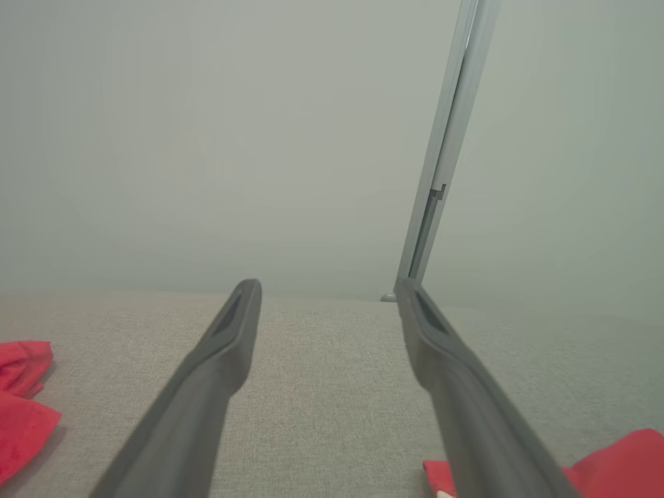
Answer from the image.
I'd like to know how much farther the spot at x=606, y=429 is than the spot at x=365, y=447 from where the camera is. [centimeters] 4.4 cm
depth of the spot at x=92, y=315
[centimeters] 36.1 cm
Range to the spot at x=501, y=173, in centimeters? 72.4 cm
Checking: how far is the spot at x=356, y=302 from my camera right now, in centimeters? 46.4 cm
